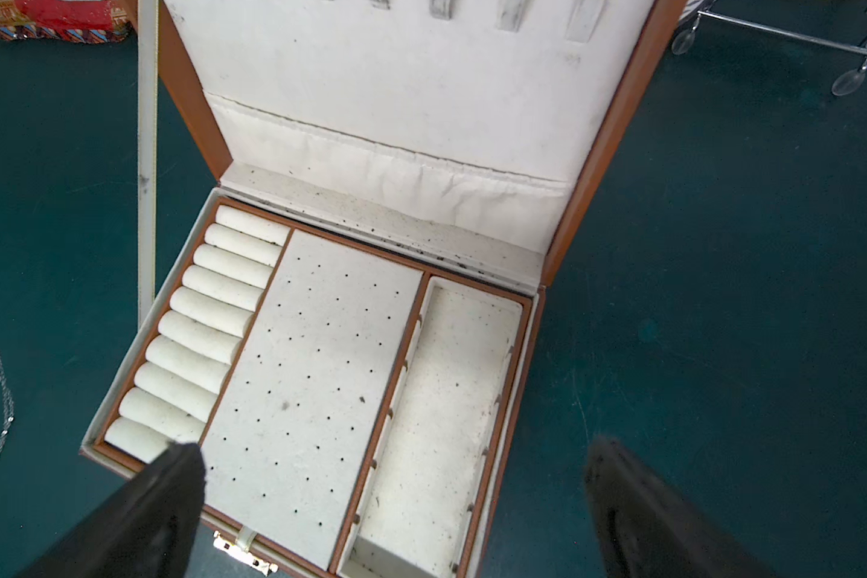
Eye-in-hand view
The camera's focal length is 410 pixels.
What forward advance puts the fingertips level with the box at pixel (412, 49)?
For the fingertips to be even with the box at pixel (412, 49), the arm must advance 0.138m.
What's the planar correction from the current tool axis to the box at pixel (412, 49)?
To line the gripper up with the box at pixel (412, 49) in its own frame, it should move 0.009m right and 0.077m up.
